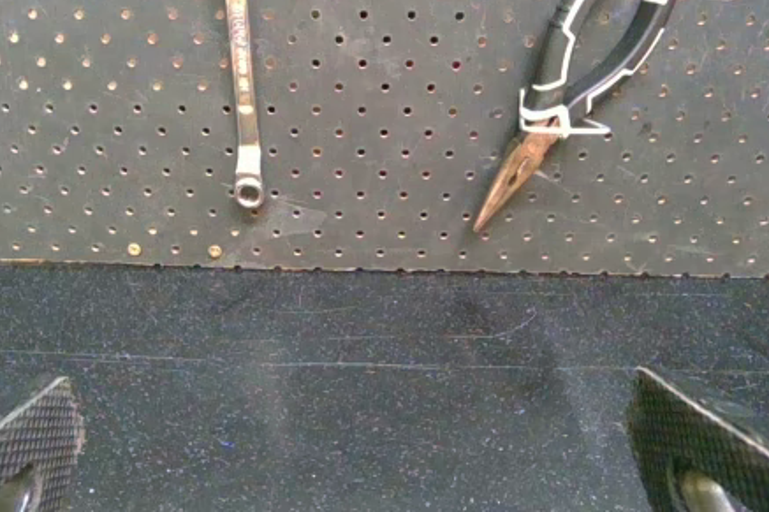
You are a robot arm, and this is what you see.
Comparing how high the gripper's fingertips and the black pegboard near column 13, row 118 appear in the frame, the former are lower.
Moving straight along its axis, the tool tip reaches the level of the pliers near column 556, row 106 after 23 centimeters.
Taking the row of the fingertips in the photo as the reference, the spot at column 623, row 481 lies below it.
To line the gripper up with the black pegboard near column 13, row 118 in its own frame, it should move 21 centimeters to the left and 4 centimeters down.
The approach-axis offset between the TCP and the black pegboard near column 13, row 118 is 24 centimeters.
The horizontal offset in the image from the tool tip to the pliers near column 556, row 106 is 10 centimeters to the right.
